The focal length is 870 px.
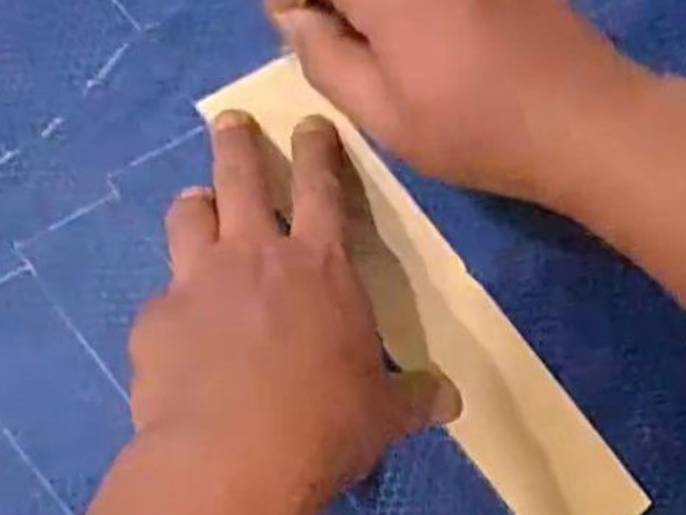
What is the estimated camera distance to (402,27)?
0.871ft

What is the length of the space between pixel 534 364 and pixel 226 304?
0.140m

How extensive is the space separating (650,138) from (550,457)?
0.149 metres

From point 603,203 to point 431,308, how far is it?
0.354 ft

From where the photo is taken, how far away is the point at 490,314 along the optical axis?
1.145ft

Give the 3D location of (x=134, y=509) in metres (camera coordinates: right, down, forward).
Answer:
(-0.051, 0.062, 0.216)

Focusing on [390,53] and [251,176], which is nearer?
[390,53]

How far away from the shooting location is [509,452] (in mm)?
344

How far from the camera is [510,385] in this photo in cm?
34.6

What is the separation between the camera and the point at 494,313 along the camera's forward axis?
349 millimetres

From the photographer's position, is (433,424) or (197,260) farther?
(433,424)

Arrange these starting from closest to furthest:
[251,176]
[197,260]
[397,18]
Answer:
[397,18], [197,260], [251,176]

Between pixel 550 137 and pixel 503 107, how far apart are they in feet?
0.056

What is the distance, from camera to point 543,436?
0.343 m

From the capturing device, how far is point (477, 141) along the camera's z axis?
0.272m

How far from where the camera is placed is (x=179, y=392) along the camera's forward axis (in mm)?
238

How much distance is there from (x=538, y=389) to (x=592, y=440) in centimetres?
2.9

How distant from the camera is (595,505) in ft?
1.102

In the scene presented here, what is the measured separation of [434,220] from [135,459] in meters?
0.170

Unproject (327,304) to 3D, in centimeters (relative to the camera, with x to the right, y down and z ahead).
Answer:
(-0.5, 1.5, 27.4)

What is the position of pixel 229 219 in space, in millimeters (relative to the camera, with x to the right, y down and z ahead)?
(-40, -13, 311)

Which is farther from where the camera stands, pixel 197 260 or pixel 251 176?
pixel 251 176

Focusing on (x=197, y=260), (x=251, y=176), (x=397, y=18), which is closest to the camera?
(x=397, y=18)
